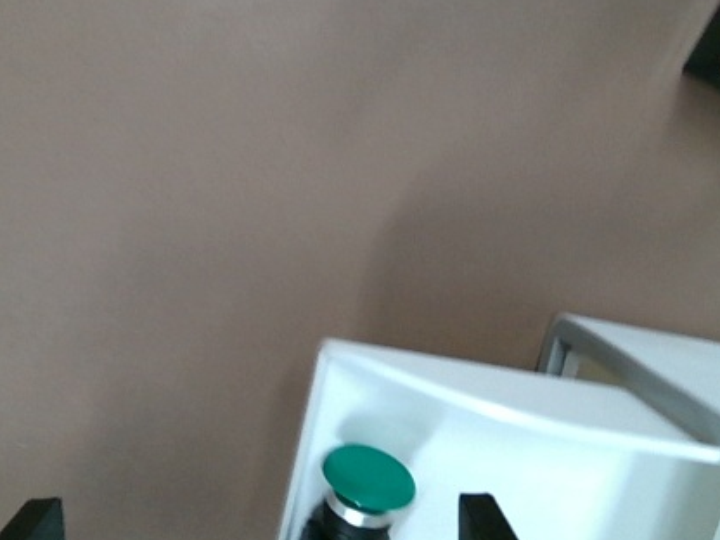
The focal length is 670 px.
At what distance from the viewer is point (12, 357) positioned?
32.8 cm

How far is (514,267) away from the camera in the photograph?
0.357 meters

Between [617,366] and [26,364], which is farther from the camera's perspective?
[26,364]

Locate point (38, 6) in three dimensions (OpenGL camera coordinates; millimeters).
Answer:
(-146, 120, -290)

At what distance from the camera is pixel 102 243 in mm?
322

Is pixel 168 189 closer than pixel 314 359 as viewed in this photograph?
Yes

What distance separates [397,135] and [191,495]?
22.3 cm

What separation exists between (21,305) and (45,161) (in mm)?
74

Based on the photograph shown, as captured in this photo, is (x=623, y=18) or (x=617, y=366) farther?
(x=623, y=18)

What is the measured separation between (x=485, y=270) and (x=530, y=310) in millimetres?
34

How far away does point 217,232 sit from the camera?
0.330 m

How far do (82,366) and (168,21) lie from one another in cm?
17.7

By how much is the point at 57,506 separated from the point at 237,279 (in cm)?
20.0

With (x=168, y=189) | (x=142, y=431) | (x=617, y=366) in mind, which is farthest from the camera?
(x=142, y=431)

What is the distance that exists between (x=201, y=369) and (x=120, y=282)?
62 millimetres

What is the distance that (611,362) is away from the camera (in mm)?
303

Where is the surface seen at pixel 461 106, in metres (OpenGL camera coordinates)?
(0.049, 0.080, -0.333)

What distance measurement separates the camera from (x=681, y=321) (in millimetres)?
379

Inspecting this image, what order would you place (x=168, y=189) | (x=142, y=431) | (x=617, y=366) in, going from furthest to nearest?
1. (x=142, y=431)
2. (x=168, y=189)
3. (x=617, y=366)

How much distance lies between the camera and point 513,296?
36.1 centimetres

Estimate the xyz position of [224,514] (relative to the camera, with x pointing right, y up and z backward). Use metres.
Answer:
(-0.076, -0.137, -0.369)

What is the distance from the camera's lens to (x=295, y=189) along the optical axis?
331 mm

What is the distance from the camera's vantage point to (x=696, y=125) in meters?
0.353
